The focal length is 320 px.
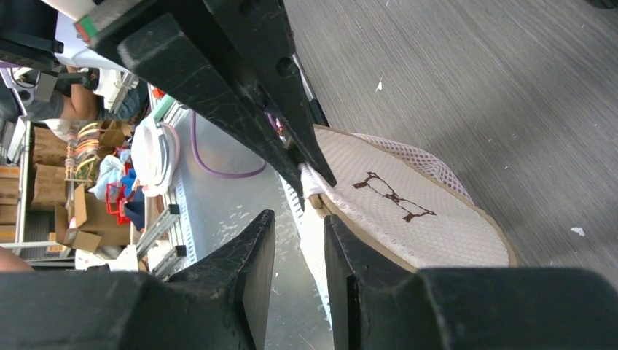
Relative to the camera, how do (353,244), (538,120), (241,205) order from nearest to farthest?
(353,244)
(538,120)
(241,205)

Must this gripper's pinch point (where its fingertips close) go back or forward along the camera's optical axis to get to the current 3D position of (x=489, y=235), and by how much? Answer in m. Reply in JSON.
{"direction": "forward", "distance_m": 0.040}

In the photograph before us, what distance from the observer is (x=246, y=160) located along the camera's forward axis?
0.65 meters

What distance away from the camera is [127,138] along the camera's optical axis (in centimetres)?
342.2

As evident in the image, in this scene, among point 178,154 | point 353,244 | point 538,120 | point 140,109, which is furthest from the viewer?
point 140,109

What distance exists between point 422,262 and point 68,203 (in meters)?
4.07

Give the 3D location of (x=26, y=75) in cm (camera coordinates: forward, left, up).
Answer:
(69.3, 61.9, 23.0)

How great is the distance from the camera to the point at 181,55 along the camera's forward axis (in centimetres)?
10.4

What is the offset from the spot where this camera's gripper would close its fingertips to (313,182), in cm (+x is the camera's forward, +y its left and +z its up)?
(1.3, -0.7, 1.6)

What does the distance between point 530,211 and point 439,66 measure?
198 mm

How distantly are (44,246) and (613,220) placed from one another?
416.8 cm

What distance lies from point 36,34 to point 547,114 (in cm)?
53.5

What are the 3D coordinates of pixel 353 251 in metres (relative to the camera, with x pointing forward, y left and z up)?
(0.093, -0.014, -0.021)

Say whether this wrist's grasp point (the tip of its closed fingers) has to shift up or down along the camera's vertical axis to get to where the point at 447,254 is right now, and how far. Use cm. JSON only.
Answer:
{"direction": "down", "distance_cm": 2.1}

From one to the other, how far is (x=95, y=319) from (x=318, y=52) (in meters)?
0.56

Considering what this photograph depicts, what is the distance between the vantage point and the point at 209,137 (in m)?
0.76

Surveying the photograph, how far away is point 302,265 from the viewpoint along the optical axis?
1.679 feet

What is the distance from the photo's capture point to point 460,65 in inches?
14.65

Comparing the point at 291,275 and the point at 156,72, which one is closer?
the point at 156,72

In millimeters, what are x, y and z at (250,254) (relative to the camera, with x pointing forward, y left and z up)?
(90, 16, -22)

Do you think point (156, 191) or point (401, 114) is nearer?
point (401, 114)

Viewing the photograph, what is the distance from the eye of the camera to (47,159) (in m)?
3.48

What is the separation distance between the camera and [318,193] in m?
0.16

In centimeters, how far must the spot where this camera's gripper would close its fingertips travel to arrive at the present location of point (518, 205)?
27.8

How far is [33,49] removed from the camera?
336mm

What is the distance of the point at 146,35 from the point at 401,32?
1.344ft

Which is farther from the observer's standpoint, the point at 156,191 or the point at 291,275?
the point at 156,191
